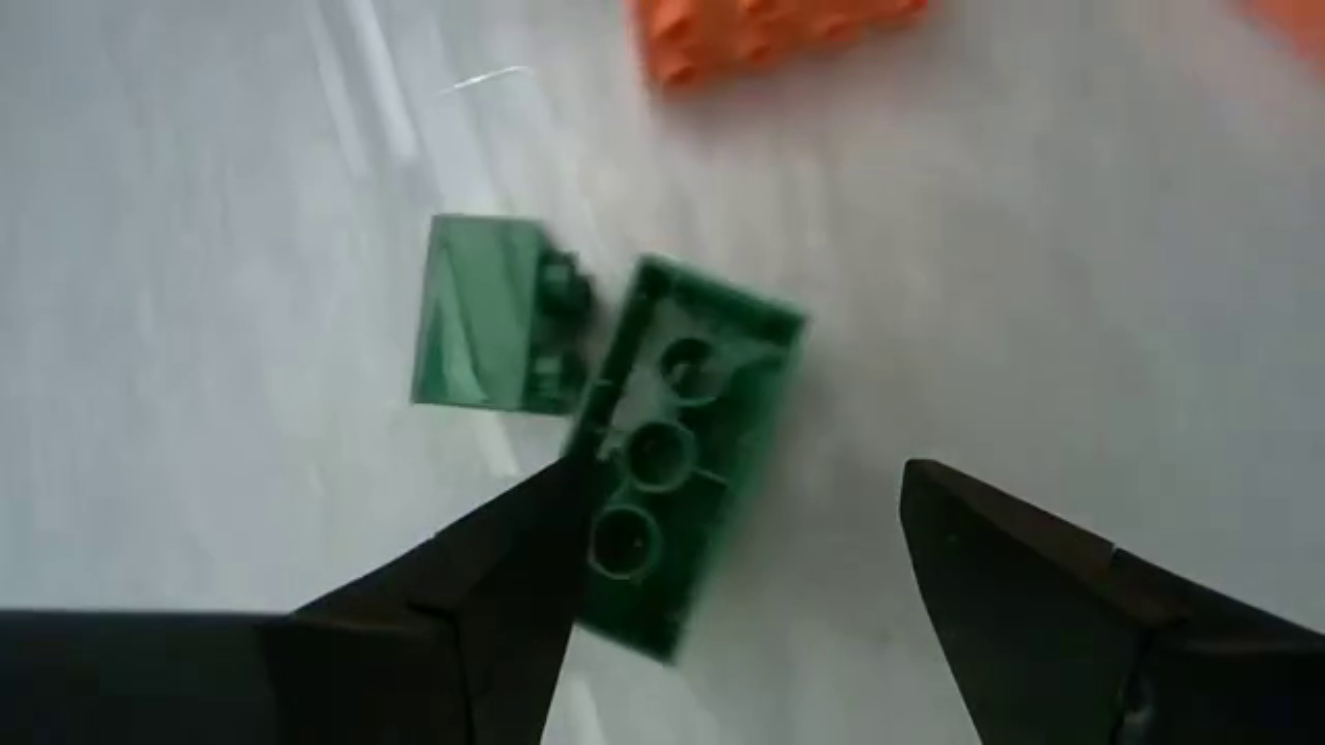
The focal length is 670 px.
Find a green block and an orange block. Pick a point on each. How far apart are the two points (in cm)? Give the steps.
Green block: pixel (684, 396), depth: about 11.9 cm
Orange block: pixel (711, 40), depth: about 12.6 cm
Gap in the image plane: about 6.7 cm
Depth gap = 12.6 - 11.9 = 0.7 cm
Distance = sqrt(gap in the image plane^2 + depth gap^2) = sqrt(6.7^2 + 0.7^2) = 6.7 cm
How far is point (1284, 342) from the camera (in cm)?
13.3
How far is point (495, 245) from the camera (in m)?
0.110
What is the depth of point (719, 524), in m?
0.117
